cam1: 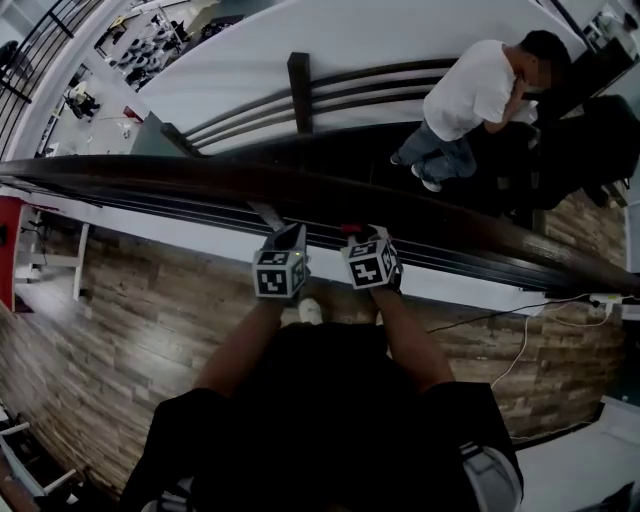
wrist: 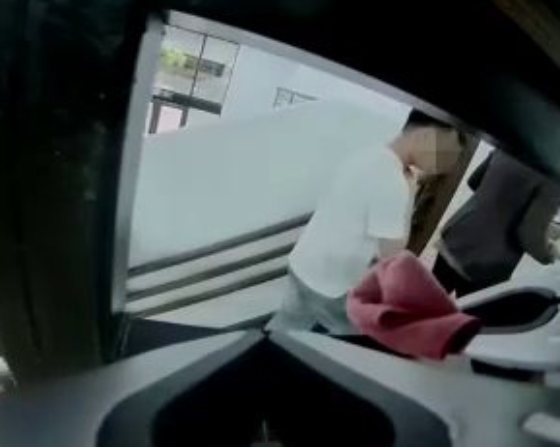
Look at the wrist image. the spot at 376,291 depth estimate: 0.2 metres.
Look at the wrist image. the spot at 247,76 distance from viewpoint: 6.1 metres.
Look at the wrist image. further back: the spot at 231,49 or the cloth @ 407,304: The spot at 231,49.
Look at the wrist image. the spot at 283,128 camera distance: 1.4 metres.
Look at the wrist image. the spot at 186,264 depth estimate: 1.7 metres.
